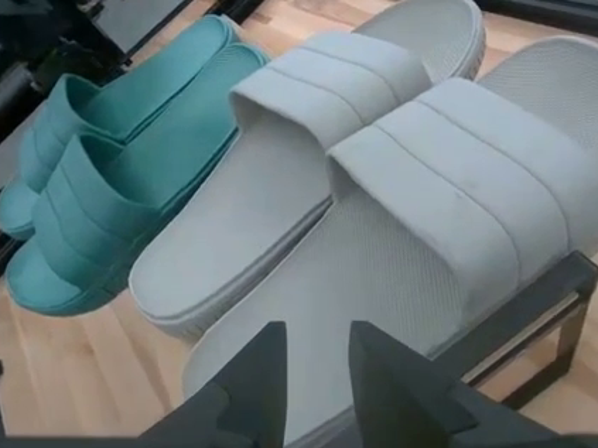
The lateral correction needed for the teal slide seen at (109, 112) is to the left.
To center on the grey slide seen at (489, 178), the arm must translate right.
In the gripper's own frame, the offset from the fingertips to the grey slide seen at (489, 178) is 6.8 cm to the right, 2.3 cm up and 7.5 cm forward.
